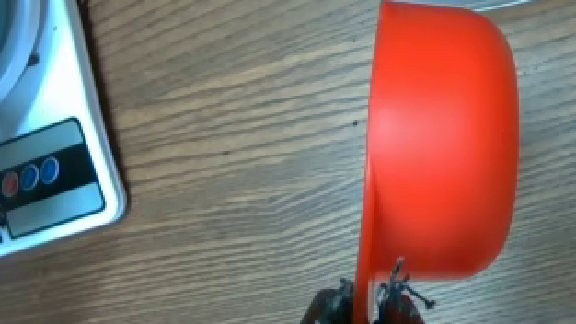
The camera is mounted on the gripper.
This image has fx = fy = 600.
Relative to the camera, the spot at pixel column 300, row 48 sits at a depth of 328 mm.
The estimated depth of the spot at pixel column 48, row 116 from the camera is 361 mm.
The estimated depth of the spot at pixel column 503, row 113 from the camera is 98 mm.
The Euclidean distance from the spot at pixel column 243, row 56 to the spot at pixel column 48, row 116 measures 117 mm.
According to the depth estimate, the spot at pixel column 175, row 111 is 357 mm from the camera.
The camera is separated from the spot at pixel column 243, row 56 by 341 mm.
